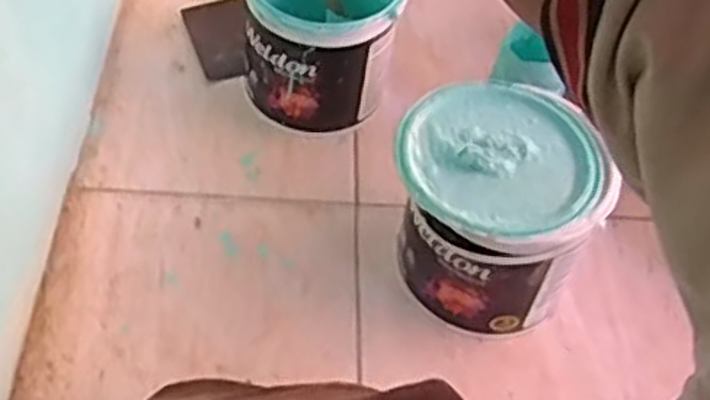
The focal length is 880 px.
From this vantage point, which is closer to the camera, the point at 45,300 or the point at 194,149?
the point at 45,300

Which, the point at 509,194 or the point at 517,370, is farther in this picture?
the point at 517,370

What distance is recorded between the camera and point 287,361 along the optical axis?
83.2 centimetres

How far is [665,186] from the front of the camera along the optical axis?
0.257 m

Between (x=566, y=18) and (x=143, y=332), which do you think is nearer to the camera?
(x=566, y=18)

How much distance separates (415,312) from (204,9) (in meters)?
0.472

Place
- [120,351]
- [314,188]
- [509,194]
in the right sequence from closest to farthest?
[509,194], [120,351], [314,188]

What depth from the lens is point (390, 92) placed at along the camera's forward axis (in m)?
1.007

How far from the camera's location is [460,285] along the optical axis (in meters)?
0.809

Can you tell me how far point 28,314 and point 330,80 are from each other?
37.9 centimetres

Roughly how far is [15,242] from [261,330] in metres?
0.243

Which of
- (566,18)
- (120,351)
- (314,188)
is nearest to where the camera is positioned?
(566,18)

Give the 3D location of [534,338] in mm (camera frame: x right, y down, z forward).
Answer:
(170, 131, 893)

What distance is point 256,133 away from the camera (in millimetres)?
974

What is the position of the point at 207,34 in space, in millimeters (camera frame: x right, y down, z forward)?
(-180, -201, 1042)

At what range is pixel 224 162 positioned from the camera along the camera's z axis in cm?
95.3

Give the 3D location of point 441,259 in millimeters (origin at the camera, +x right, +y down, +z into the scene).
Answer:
(75, 51, 805)

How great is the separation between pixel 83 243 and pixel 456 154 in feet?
1.275

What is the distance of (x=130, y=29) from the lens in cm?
106.7

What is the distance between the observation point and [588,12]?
0.859ft

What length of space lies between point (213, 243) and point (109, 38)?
0.323 meters

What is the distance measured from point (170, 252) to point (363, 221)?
0.658 feet

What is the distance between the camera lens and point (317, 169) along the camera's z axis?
3.143ft
